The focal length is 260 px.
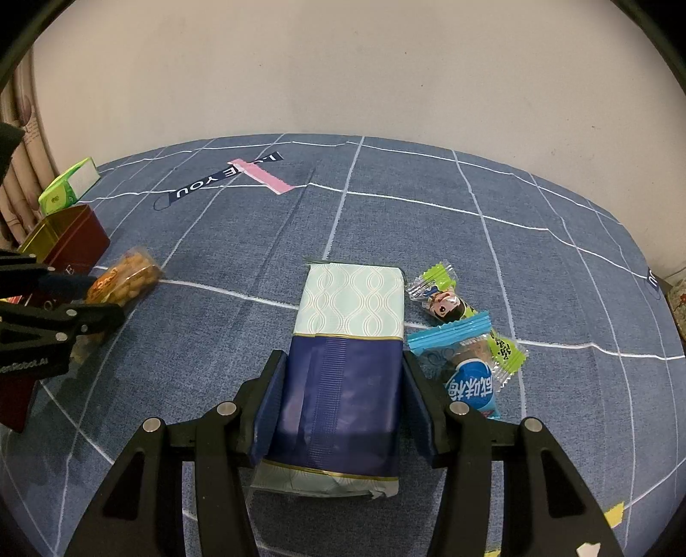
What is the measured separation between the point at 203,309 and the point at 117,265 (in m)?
0.086

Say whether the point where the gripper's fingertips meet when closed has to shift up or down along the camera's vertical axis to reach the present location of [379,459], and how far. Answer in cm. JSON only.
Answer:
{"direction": "down", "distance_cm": 2.6}

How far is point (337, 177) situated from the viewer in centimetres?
24.1

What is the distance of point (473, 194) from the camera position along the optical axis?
232 millimetres

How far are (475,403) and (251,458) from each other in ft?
0.288

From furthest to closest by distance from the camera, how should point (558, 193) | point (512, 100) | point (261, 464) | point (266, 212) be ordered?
point (558, 193) > point (512, 100) > point (266, 212) > point (261, 464)

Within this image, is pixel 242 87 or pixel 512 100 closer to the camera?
pixel 512 100

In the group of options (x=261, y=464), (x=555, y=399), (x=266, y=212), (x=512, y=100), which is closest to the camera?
(x=261, y=464)

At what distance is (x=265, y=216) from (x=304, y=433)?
166mm

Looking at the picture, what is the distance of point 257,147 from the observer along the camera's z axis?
30.6 centimetres

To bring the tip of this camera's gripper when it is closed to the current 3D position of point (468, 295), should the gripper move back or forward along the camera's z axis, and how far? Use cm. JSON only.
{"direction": "forward", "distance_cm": 2.4}

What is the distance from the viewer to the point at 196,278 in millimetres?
160

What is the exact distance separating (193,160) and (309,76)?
201 millimetres

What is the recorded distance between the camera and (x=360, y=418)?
0.094m

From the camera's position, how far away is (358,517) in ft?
0.263

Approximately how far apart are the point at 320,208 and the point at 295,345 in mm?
128

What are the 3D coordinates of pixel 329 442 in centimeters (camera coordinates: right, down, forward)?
(-0.5, 5.7, 8.9)

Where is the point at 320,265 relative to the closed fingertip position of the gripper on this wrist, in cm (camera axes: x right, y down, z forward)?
(-1.3, -5.1, 1.5)

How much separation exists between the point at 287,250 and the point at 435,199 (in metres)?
0.140

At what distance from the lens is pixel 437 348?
0.112m

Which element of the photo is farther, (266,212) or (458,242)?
(266,212)

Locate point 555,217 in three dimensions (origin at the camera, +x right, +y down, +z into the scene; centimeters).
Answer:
(24.3, -8.5, 22.1)

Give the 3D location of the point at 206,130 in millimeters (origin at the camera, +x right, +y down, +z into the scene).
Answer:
(-231, -275, 348)

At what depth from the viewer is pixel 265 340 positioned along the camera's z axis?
13.4 cm

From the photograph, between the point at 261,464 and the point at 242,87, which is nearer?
the point at 261,464

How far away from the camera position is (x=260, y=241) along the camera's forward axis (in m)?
0.182

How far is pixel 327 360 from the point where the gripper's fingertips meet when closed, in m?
0.022
